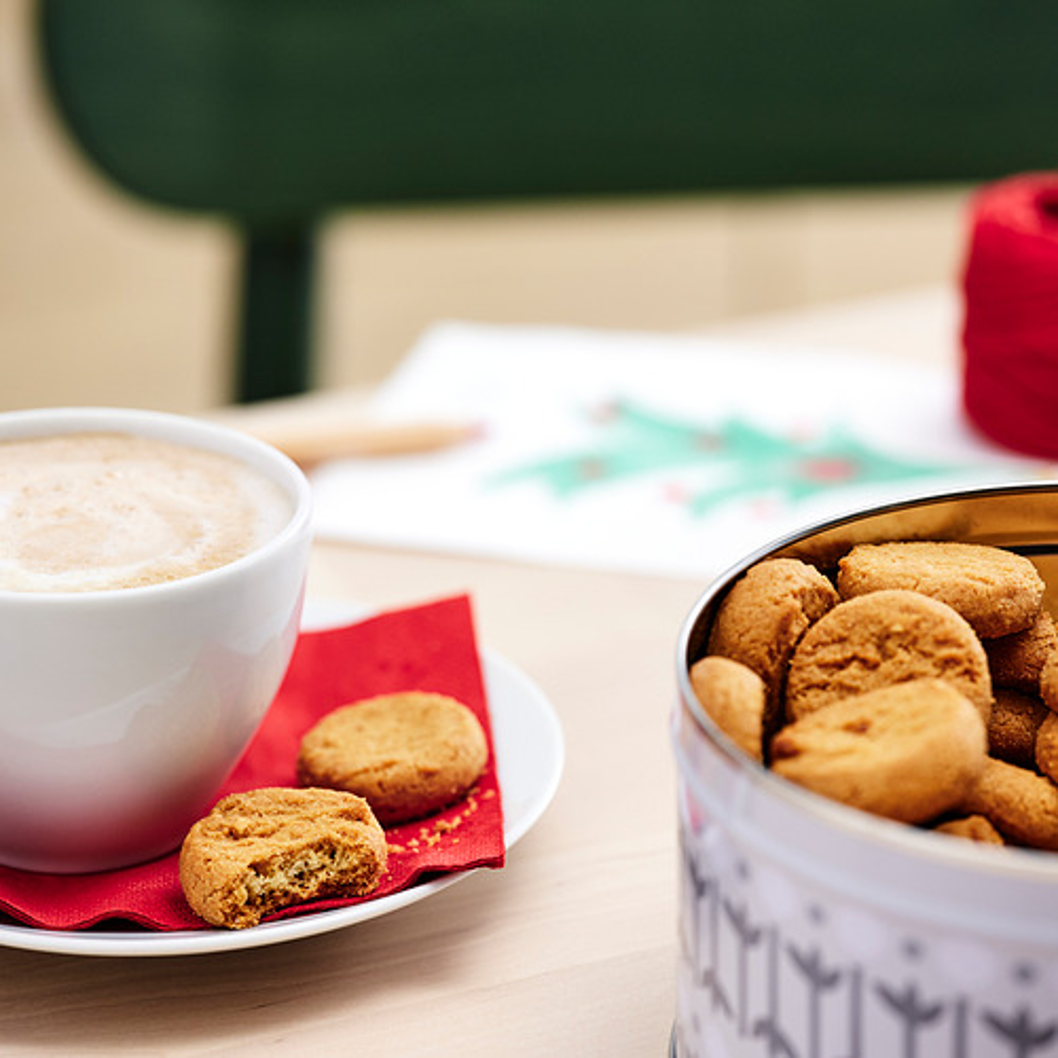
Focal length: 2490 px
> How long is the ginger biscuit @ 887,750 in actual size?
0.040 metres
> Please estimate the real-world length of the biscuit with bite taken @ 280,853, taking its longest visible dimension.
0.047 metres
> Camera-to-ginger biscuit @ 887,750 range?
0.466 metres
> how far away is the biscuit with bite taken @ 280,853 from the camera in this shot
0.560 metres
